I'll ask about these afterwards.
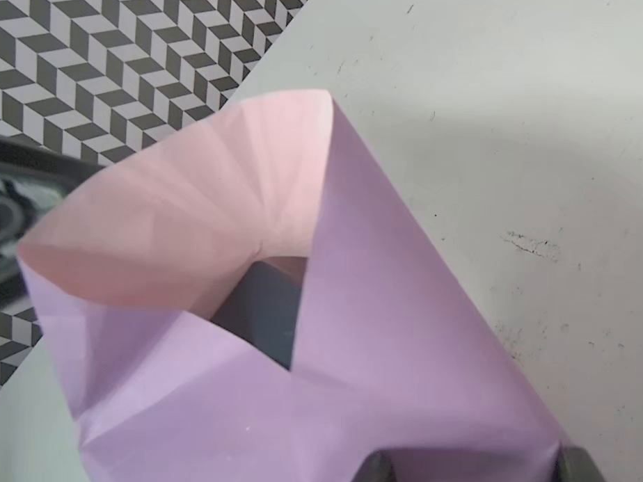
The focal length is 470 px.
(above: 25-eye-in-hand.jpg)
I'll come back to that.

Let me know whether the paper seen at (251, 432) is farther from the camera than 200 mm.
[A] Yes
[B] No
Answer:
B
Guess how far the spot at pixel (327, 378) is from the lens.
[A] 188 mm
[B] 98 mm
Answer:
B
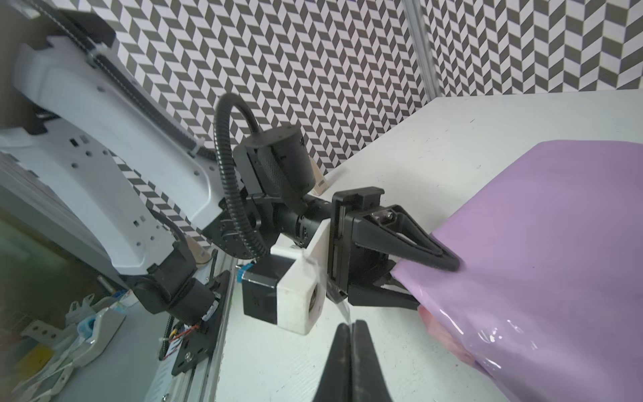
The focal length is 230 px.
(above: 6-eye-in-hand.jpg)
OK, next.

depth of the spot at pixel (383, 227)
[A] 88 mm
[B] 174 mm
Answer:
B
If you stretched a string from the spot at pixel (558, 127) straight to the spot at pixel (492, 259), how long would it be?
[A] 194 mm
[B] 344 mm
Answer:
B
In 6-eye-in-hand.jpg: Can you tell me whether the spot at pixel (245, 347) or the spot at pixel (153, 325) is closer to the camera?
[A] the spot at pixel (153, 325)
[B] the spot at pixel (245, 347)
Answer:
B
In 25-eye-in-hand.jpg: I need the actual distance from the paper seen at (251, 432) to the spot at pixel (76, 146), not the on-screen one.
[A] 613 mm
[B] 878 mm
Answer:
A
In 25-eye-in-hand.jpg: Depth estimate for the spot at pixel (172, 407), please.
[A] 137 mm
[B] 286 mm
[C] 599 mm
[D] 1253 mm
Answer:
A
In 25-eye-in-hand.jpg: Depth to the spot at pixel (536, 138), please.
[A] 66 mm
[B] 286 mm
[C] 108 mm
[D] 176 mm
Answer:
B
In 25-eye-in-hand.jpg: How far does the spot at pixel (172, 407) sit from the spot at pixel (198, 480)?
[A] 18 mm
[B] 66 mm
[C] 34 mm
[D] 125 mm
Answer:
A
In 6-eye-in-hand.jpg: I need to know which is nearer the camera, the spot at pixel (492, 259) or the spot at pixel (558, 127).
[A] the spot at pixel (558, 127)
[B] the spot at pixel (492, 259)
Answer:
B
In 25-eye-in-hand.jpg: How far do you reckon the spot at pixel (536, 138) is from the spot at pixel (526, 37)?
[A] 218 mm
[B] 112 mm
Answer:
B
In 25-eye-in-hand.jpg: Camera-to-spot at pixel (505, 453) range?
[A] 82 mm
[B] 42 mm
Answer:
A
